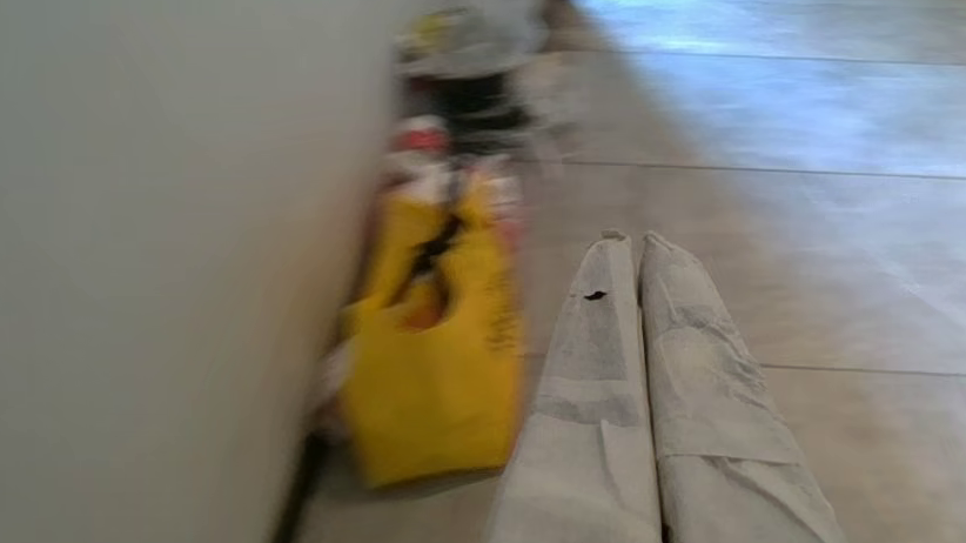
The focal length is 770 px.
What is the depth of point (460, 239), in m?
0.800
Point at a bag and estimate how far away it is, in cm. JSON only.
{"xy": [434, 348], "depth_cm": 69.3}
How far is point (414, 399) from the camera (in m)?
0.734
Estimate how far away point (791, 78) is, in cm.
147.9
